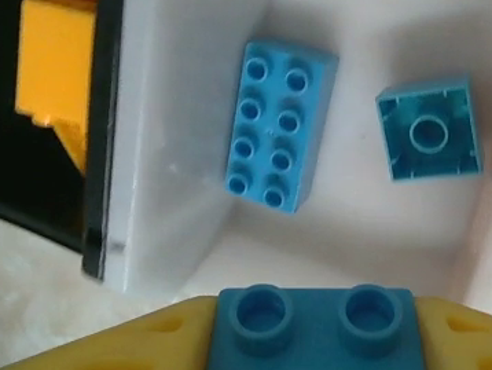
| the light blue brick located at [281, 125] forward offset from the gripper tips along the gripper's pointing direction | 4.6 inches |
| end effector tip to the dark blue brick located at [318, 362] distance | 0.6 inches |
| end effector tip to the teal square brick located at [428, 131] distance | 4.2 inches |
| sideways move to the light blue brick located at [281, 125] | 0.5 inches left |
